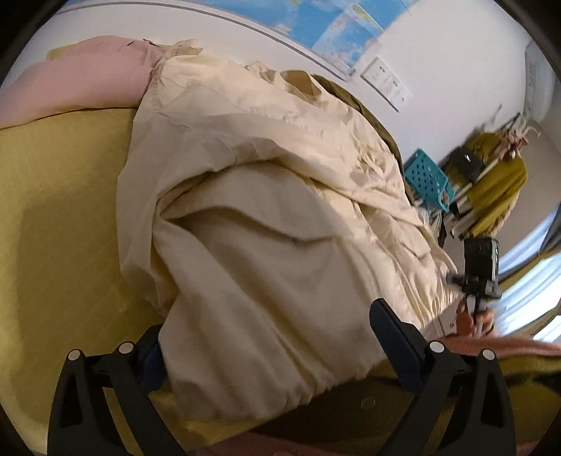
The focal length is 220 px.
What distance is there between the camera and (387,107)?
1.696ft

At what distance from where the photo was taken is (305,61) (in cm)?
34.6

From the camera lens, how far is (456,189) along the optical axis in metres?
0.859

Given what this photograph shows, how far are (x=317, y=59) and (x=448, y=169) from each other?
3.343ft

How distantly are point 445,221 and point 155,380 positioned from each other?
1.353 m

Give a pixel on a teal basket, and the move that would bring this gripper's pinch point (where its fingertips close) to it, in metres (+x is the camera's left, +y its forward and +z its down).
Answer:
[427,178], offset (-0.617, 0.616, -0.287)

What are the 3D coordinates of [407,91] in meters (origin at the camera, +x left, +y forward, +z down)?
(-0.384, 0.468, -0.450)

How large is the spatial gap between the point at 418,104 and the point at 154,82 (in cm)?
75.8

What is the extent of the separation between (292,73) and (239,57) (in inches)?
4.18

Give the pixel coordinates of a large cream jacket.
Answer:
[267,218]

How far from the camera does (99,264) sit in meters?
0.113

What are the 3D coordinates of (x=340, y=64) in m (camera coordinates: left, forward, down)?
(-0.131, 0.366, -0.402)

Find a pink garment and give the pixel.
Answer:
(73, 84)

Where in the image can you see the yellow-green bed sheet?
(59, 210)

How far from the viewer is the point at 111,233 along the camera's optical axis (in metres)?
0.129

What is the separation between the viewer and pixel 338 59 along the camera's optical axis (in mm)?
353

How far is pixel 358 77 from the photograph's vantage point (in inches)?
16.02

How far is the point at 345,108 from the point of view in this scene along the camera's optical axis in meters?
0.363
